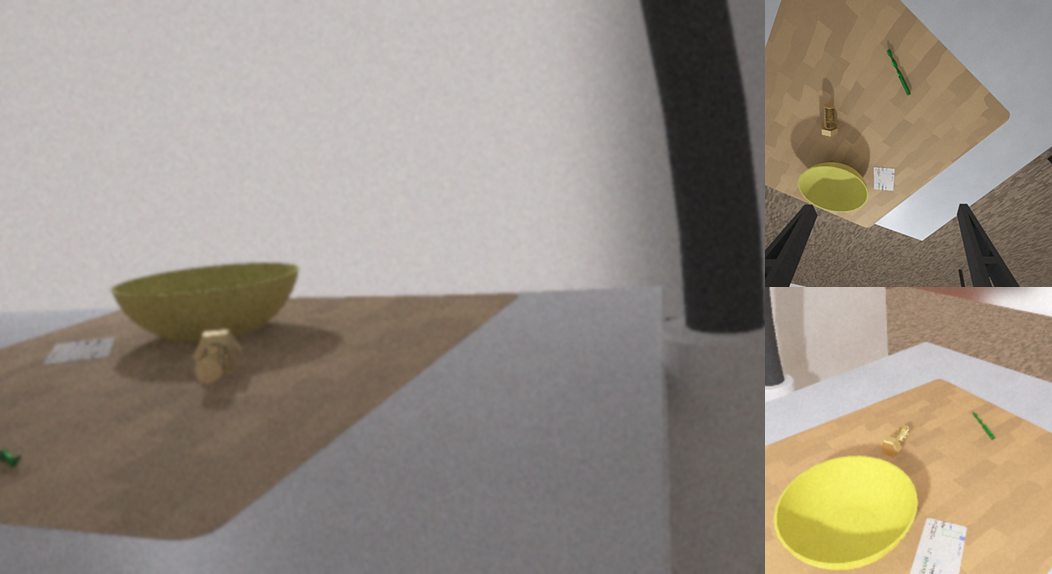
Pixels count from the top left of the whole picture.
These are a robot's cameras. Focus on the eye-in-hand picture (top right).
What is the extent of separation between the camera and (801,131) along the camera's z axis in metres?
0.42

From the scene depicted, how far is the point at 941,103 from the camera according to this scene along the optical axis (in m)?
0.38

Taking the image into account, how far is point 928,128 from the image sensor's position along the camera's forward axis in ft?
1.35

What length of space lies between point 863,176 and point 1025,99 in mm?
422

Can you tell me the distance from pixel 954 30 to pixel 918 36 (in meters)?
0.06

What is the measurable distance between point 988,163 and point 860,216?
433 millimetres

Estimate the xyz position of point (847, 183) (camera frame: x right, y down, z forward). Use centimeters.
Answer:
(-16.9, 11.1, 51.3)

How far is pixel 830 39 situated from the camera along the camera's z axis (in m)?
0.32

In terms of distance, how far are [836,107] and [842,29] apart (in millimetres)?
145

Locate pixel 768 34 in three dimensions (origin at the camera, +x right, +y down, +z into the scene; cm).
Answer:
(-23.6, -18.2, 31.4)

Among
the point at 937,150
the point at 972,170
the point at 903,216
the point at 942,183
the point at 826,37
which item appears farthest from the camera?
the point at 903,216

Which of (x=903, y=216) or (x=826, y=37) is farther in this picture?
(x=903, y=216)

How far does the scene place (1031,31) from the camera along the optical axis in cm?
30.1

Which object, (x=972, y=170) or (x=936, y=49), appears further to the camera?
(x=972, y=170)

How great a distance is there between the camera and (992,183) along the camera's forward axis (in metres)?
0.51

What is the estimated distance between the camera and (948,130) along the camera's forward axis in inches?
16.23

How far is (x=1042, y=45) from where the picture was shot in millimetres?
312
